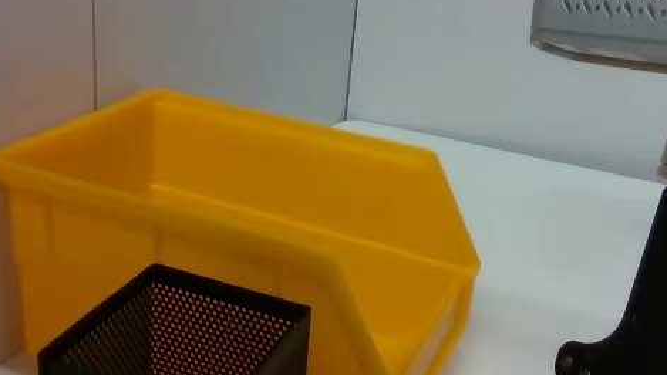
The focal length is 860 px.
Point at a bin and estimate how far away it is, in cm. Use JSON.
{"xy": [337, 222], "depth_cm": 49.6}
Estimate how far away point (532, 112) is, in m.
0.83
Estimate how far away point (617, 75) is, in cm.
79.1
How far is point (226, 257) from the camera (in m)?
0.38
